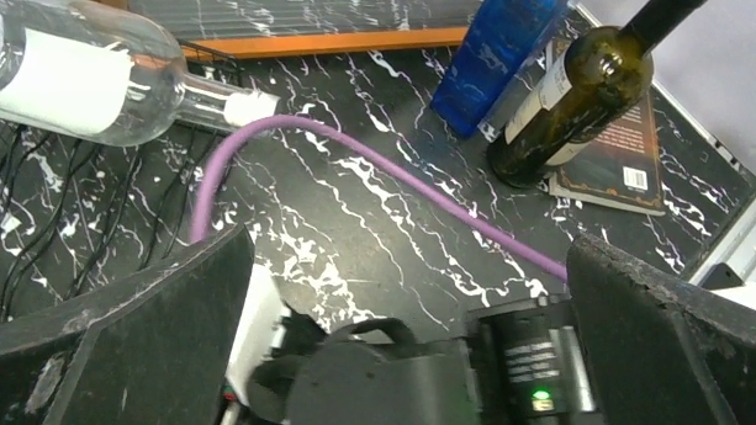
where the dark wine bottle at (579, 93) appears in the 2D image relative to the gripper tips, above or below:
above
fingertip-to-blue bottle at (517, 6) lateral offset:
right: 8.7cm
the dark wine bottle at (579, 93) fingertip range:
33.0cm
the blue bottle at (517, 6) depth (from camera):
43.4cm
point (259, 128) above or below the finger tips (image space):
above
